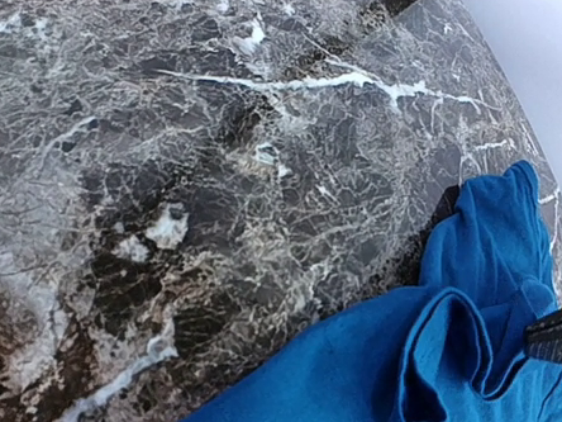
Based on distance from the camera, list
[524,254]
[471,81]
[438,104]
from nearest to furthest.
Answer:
[524,254]
[438,104]
[471,81]

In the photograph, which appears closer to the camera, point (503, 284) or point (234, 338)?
point (234, 338)

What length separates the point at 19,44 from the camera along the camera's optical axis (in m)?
0.12

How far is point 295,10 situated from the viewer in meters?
0.22

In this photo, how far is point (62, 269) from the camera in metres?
0.11

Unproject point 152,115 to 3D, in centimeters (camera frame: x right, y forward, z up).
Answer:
(-4.5, 14.5, 3.3)

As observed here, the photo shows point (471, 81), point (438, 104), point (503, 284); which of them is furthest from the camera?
point (471, 81)

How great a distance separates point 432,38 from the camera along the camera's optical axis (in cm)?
32.7

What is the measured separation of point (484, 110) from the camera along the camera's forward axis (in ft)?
1.12

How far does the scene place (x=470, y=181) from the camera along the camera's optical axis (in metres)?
0.26

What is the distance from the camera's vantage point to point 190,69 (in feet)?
0.53

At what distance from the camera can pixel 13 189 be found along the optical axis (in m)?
0.11

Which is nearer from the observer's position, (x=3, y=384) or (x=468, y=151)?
(x=3, y=384)

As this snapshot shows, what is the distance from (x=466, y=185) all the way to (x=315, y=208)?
12.5 centimetres

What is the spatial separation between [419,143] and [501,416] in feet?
0.53

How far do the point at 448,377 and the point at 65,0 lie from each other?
217 millimetres

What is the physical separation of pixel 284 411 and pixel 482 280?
0.14m

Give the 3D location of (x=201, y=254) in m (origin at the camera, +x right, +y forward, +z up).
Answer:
(-0.026, 0.139, -0.014)

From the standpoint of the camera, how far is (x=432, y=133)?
26.3 centimetres

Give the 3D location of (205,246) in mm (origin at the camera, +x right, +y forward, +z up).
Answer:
(-25, 141, -11)

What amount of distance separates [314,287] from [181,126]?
7.7 centimetres

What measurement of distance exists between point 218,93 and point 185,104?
1.7 cm
